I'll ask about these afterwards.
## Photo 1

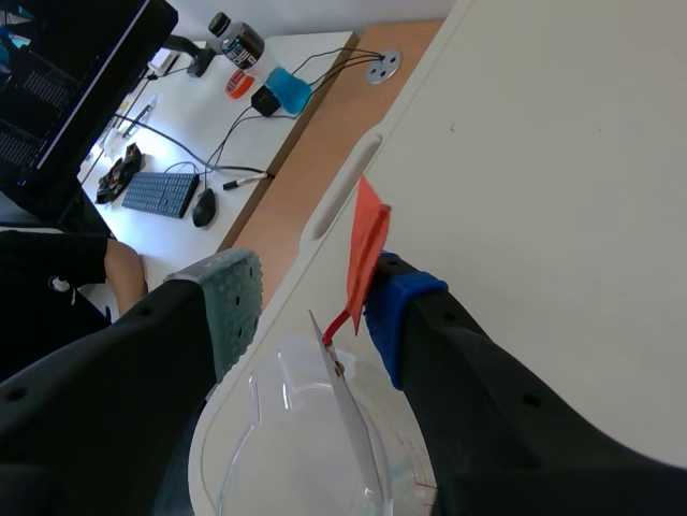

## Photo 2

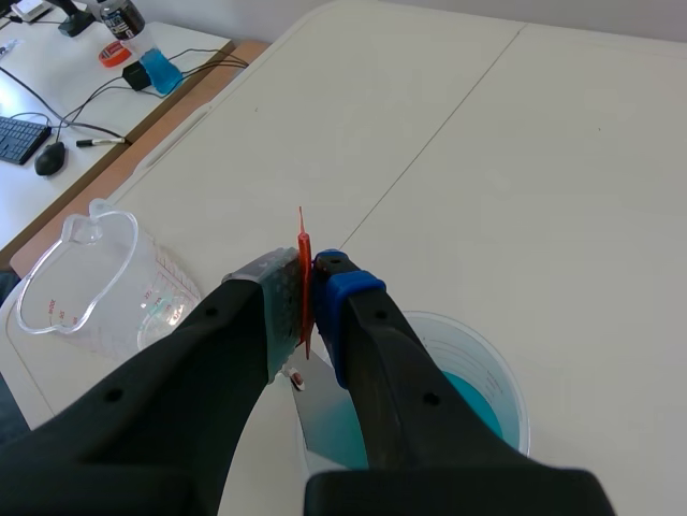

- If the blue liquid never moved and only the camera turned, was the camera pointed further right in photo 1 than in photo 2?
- No.
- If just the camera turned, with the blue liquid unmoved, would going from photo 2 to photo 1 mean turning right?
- No.
